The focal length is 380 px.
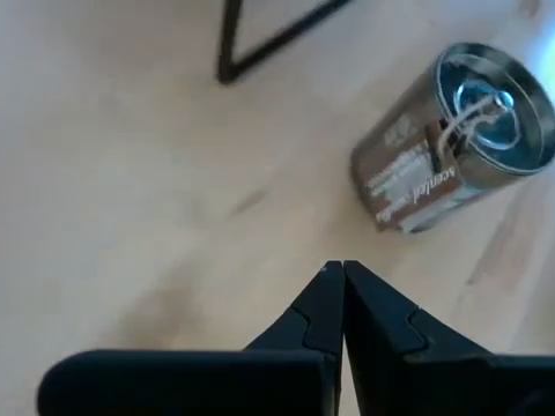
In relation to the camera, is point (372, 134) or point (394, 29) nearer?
point (372, 134)

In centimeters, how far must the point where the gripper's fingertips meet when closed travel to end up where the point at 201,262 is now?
11.1

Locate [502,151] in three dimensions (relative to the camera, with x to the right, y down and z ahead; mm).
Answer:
(108, -27, 171)

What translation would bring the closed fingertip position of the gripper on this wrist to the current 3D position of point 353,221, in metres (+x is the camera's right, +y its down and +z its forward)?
(0.030, -0.012, 0.128)

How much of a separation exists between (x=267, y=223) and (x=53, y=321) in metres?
0.114

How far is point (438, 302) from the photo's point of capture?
0.763 ft

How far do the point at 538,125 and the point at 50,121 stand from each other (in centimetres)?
25.6

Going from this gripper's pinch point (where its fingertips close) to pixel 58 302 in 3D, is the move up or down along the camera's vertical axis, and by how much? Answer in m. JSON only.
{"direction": "down", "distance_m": 0.024}

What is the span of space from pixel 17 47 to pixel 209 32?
11.0 centimetres

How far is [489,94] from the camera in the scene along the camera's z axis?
17.5 centimetres

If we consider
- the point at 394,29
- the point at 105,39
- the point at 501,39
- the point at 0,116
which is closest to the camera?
the point at 0,116

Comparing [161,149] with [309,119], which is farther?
[309,119]

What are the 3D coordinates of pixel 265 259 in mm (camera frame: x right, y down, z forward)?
(-6, 29, 213)

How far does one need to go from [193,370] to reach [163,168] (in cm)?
19.2

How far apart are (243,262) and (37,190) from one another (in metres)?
0.109

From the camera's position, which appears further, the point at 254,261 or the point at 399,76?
the point at 399,76

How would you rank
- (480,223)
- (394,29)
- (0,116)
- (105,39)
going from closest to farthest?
(0,116)
(105,39)
(480,223)
(394,29)

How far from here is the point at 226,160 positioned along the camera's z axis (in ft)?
0.747

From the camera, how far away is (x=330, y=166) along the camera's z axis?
0.246 metres

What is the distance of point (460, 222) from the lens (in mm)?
260

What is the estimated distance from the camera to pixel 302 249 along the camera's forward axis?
8.69 inches

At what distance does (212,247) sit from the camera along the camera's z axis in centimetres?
20.7

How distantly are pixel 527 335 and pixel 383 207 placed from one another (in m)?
0.139

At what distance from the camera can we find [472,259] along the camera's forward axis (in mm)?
251

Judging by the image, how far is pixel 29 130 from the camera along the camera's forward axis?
204 mm

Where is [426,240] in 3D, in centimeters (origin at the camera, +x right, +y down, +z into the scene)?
(10.1, 2.2, 24.6)

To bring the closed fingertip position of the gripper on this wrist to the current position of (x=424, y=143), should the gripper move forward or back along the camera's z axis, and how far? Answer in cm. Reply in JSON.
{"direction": "forward", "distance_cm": 7.6}
